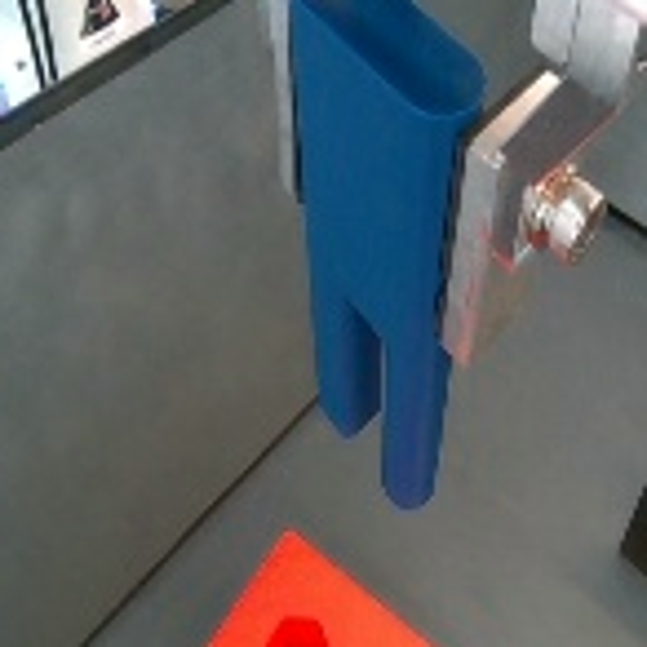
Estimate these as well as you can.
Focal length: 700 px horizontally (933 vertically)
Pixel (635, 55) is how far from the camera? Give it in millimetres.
96 millimetres

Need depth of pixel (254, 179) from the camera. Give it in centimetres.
49.0 centimetres

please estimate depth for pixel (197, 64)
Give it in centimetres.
47.6 centimetres

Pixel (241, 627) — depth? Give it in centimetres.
36.6 centimetres

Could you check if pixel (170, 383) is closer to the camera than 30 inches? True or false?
True

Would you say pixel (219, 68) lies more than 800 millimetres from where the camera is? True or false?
False

